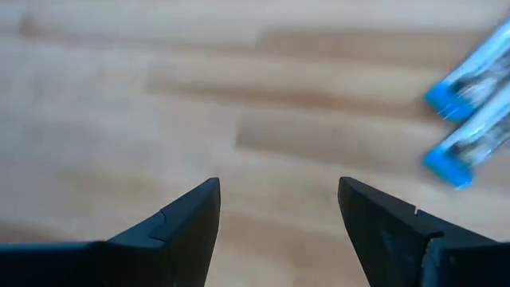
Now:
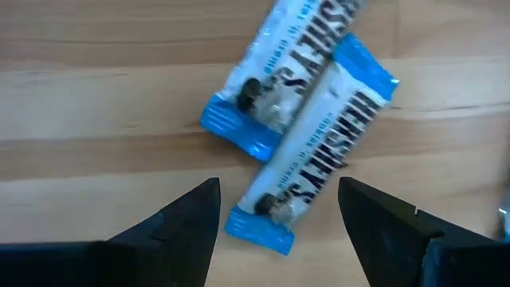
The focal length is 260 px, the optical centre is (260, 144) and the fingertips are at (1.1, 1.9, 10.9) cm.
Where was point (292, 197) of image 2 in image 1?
[479, 145]
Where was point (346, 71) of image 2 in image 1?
out of view
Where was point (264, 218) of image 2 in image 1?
[454, 159]
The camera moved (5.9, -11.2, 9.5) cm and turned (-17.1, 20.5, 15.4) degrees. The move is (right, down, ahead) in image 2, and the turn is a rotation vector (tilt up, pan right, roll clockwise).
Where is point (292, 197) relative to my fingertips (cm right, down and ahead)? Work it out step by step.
Match in image 1: (479, 145)
Lens distortion: small
With the camera's turn undone = (479, 145) rotated by (17.1, -20.5, -15.4) degrees = (346, 32)
Parallax in y = 32 − 197 = -165 px
Pixels from centre = 32 − 144 = -112 px
Depth = (focal length × move down − pixels from centre × move ahead) / parallax = (260 × (-11.2) − (-112) × 9.5) / (-165) = (-2912 − (-1064)) / (-165) = -1848 / (-165) = 11.2 cm
Right of the camera = (x − centre x) × depth / focal length = (292 − 260) × 11.2 / 260 = 1.4 cm
Down from the camera = (y − centre y) × depth / focal length = (197 − 144) × 11.2 / 260 = 2.3 cm
Offset = (right, down, depth) − fingertips = (1.4, 2.3, 11.2) − (1.1, 1.9, 10.9) = (0.3, 0.4, 0.3) cm
Between the fingers? yes
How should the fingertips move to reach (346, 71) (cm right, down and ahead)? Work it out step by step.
Match in image 1: out of view, so can't triangulate
Depth by eye ≈ 10.2 cm
Right of the camera = (x − centre x) × depth / focal length = (346 − 260) × 10.2 / 260 = 3.4 cm
Down from the camera = (y − centre y) × depth / focal length = (71 − 144) × 10.2 / 260 = -2.9 cm
Offset = (right, down, depth) − fingertips = (3.4, -2.9, 10.2) − (1.1, 1.9, 10.9) = (2.3, -4.8, -0.7) cm
Between the fingers? no
